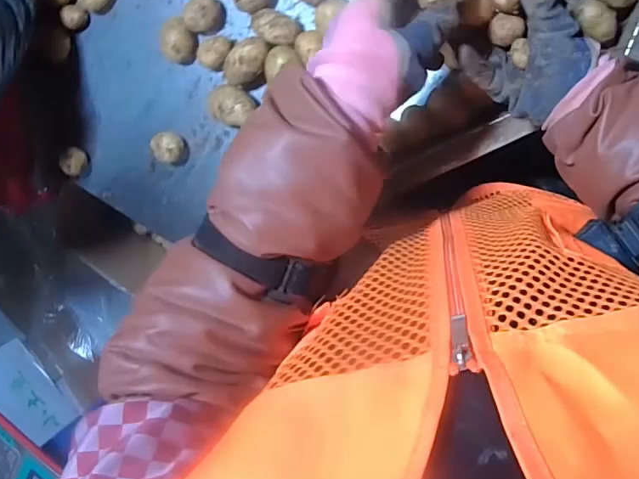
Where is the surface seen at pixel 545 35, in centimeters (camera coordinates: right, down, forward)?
(16.7, -15.1, 34.2)

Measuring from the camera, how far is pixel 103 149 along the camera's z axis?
0.68 metres

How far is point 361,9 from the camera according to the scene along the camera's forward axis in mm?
324

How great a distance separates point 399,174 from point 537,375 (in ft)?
1.13

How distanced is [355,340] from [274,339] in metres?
0.08

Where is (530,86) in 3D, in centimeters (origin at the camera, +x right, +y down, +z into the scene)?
(16.1, -11.6, 36.6)

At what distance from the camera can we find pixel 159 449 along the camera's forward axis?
0.26 m

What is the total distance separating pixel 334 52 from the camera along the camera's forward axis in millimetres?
327

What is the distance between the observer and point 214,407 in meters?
0.31

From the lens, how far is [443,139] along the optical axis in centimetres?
48.5

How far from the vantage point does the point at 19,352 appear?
107.4 cm

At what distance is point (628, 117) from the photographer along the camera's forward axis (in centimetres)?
30.5

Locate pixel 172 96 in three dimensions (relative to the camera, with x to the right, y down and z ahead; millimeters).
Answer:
(-186, -170, 613)

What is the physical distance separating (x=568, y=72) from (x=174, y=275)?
31.3cm

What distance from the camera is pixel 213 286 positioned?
0.32 meters
